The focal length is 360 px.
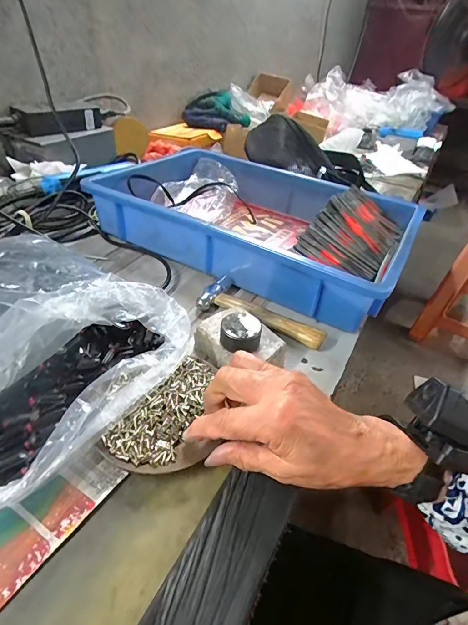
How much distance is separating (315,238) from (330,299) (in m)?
0.094

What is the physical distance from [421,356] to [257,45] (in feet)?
4.105

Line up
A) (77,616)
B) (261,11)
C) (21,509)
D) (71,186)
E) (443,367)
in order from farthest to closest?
(443,367), (261,11), (71,186), (21,509), (77,616)

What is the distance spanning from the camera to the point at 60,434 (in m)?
0.252

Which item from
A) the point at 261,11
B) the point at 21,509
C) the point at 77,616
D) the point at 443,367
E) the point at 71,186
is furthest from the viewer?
the point at 443,367

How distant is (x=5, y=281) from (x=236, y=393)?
248 millimetres

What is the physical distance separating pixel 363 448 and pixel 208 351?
17.7 cm

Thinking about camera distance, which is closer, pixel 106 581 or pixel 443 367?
pixel 106 581

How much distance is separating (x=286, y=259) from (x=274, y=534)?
0.258 meters

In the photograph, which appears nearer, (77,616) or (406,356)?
(77,616)

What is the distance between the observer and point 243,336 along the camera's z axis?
1.056 ft

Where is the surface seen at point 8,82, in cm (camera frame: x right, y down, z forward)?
(-35.8, -36.6, 57.2)

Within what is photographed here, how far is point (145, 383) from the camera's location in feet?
0.995

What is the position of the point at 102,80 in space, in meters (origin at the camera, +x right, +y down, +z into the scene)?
(-0.259, -0.455, 0.706)

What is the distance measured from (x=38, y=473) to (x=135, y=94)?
32.13 inches

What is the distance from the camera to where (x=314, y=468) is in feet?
0.746

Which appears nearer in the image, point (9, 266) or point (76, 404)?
point (76, 404)

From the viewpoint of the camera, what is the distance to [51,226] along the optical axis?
21.05 inches

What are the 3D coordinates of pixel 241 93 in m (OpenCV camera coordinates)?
(0.022, -0.644, 1.053)

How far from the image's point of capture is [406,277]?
172.8cm

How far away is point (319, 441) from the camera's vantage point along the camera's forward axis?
227mm

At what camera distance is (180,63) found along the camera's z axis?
88.2cm

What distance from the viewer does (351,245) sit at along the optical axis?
0.455 metres
